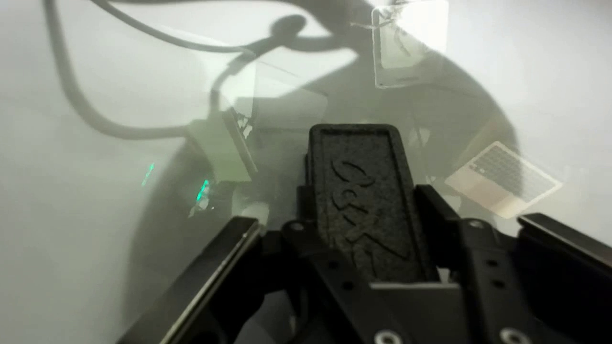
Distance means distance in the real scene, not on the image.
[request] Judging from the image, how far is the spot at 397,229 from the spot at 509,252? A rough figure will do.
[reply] 4 centimeters
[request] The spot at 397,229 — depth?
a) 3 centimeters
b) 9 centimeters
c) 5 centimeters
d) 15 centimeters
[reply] d
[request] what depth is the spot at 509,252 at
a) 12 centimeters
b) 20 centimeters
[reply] a
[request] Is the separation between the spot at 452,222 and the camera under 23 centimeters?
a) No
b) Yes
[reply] b
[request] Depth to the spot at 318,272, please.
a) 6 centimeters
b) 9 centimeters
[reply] b
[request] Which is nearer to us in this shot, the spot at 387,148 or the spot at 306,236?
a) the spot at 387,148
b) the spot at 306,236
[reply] b
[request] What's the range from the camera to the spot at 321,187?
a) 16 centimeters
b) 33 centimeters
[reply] a
